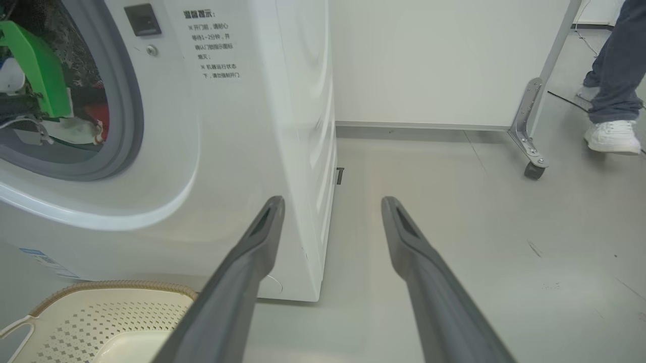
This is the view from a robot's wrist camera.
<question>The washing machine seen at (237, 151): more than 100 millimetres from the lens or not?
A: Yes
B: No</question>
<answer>A: Yes</answer>
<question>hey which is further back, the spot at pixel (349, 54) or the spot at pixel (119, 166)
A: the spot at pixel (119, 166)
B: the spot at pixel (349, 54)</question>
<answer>B: the spot at pixel (349, 54)</answer>
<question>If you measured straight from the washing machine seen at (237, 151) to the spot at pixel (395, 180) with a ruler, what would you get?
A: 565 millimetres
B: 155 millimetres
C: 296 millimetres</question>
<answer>A: 565 millimetres</answer>
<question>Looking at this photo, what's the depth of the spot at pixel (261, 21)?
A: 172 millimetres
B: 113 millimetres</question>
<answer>A: 172 millimetres</answer>
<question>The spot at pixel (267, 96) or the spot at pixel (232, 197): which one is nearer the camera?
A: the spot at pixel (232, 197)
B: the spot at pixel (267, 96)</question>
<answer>B: the spot at pixel (267, 96)</answer>
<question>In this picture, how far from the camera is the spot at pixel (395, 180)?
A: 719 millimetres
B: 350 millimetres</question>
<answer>A: 719 millimetres</answer>
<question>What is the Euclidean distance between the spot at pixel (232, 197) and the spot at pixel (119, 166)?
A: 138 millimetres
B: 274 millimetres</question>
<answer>A: 138 millimetres</answer>
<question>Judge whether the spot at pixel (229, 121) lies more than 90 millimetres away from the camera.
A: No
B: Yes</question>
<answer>B: Yes</answer>
